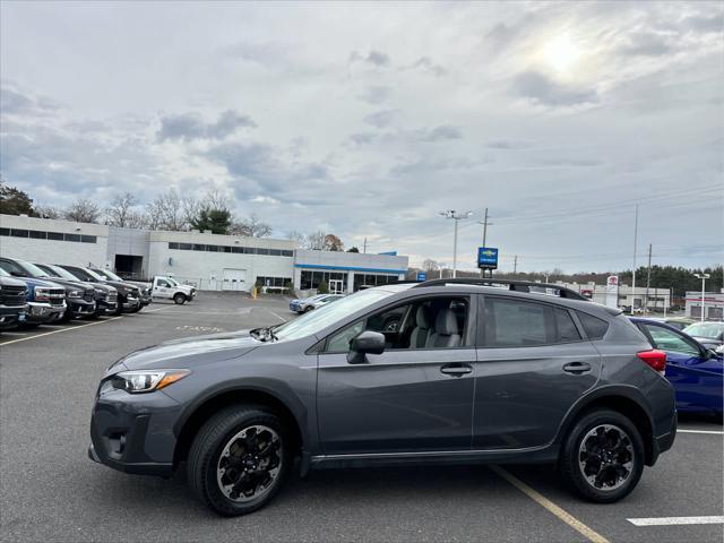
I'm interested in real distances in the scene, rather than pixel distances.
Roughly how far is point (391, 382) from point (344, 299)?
1.24 metres

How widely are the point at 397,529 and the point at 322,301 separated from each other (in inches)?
1106

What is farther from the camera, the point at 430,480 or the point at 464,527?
the point at 430,480

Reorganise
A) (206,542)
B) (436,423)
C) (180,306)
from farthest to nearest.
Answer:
(180,306)
(436,423)
(206,542)

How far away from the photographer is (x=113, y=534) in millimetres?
3156

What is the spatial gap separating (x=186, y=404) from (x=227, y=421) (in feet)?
0.97

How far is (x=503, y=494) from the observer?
407 centimetres

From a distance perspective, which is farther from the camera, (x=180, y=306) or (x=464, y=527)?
(x=180, y=306)

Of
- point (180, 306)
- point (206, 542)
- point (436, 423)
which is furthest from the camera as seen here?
point (180, 306)

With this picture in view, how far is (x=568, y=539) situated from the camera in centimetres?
337

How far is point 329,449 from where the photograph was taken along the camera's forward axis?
3531mm

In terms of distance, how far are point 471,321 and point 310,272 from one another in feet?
200

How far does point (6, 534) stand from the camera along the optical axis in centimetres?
308

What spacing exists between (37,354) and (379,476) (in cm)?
833

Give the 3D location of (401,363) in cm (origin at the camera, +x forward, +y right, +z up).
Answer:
(370, 29, -68)

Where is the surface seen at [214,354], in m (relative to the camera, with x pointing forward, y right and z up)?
(3.54, -1.04, -0.58)

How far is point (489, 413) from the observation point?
3.79 meters

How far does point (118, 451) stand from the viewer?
3359mm

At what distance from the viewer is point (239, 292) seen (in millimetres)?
62250

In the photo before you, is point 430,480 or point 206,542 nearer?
point 206,542

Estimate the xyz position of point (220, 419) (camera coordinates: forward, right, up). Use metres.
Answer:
(3.41, -0.96, -1.00)

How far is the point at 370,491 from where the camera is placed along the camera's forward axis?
3.99 m

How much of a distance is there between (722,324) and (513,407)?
361 inches
